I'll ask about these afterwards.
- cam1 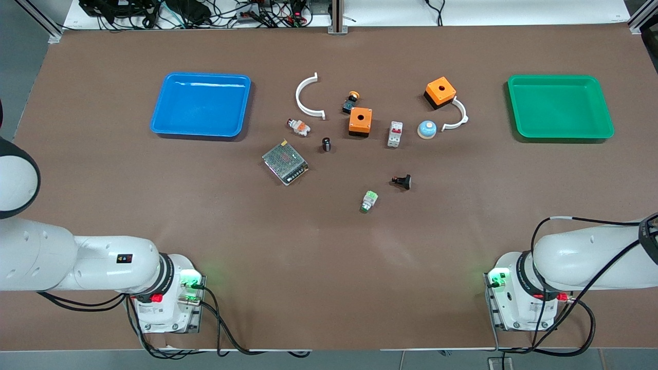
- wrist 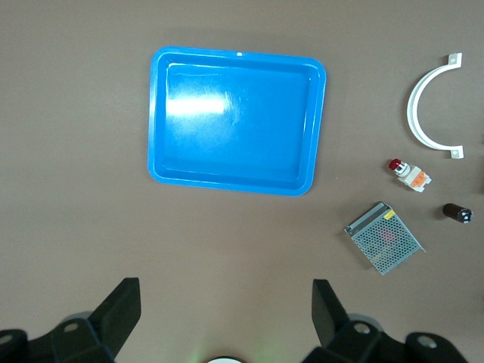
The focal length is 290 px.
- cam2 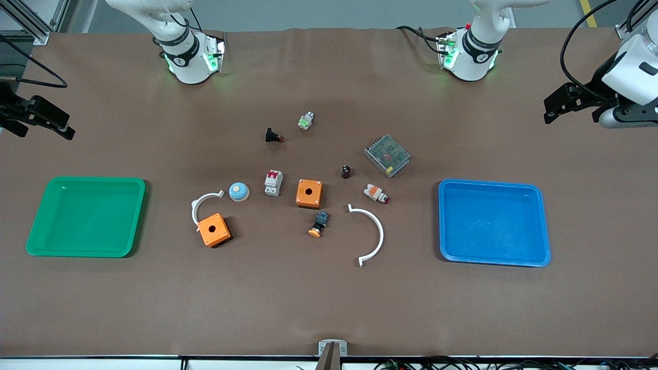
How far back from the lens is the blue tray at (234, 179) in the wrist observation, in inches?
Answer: Around 23.9 inches
